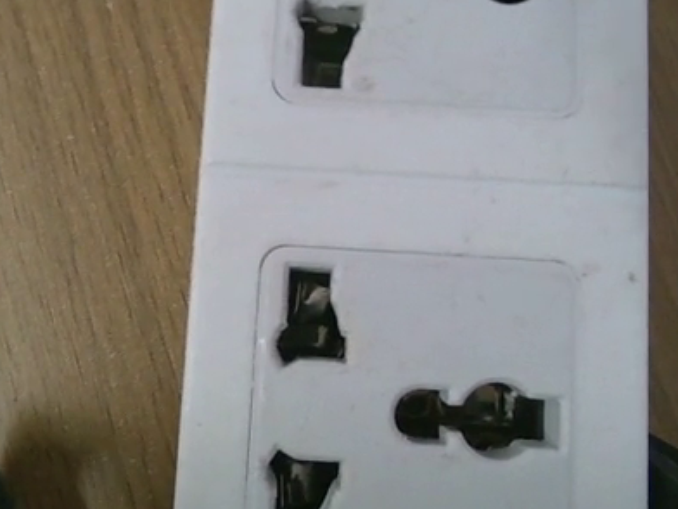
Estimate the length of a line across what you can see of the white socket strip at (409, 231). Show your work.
Actual size ≈ 4.8 cm
Endpoints: (196, 231), (647, 231)
Apparent size = 647 − 196 = 451 px
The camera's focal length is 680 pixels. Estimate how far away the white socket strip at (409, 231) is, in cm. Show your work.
Distance from the camera = focal length × actual size / apparent size = 680 × 4.8 / 451 = 7.2 cm
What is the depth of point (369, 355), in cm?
7.1
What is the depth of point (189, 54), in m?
0.106
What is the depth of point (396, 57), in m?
0.075
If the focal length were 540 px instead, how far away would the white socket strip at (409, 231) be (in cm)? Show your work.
Distance from the camera = focal length × actual size / apparent size = 540 × 4.8 / 451 = 5.7 cm
